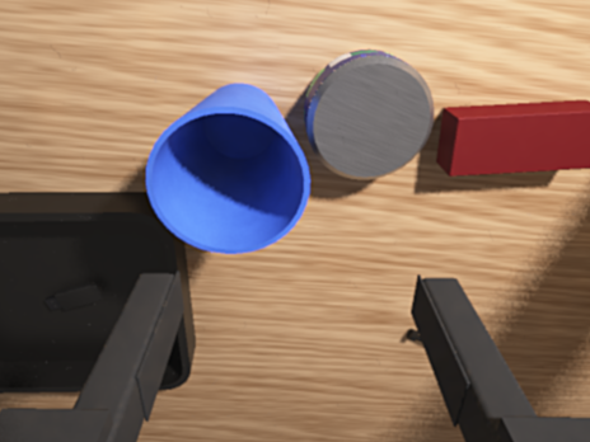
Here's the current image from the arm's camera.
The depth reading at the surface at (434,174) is 34.0cm.
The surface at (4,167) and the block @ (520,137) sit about 37.9cm from each other.
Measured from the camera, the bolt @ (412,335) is 41.5cm away.
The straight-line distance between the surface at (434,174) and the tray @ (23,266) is 35.3cm.
